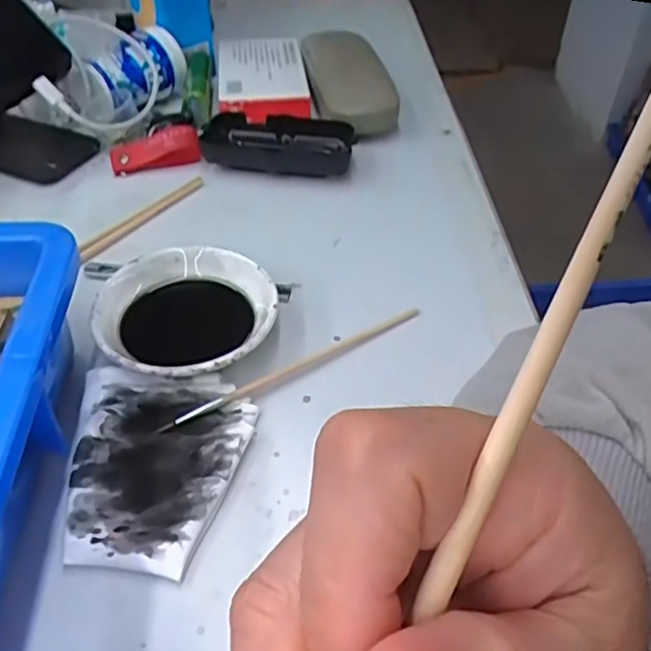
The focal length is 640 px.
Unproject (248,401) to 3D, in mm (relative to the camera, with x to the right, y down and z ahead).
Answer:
(-38, 38, 320)

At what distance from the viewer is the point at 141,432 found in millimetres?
302

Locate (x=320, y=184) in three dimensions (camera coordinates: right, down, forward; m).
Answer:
(-0.003, -0.101, 0.463)

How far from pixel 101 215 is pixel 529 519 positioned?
0.395 m

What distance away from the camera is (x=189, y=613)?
254 millimetres

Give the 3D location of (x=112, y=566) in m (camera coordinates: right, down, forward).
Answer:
(-0.086, 0.097, 0.260)

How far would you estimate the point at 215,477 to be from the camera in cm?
28.6

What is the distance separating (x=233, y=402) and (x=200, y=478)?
45mm

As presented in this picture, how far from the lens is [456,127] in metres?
0.510

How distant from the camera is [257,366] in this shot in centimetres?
34.7

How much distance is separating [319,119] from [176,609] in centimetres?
36.8

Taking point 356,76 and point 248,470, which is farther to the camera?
point 356,76

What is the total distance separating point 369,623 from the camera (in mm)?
90

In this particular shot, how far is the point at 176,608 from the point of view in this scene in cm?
25.5

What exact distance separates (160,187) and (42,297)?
20.3 centimetres

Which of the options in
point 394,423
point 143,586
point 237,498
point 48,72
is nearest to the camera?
point 394,423

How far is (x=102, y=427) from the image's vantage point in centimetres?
29.8

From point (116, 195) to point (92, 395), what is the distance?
0.193 meters

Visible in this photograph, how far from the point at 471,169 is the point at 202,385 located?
0.267 metres

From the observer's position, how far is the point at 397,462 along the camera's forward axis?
91 millimetres

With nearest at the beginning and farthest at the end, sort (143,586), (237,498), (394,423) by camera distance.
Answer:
(394,423) → (143,586) → (237,498)

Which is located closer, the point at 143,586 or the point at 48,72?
the point at 143,586

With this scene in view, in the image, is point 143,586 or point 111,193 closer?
point 143,586
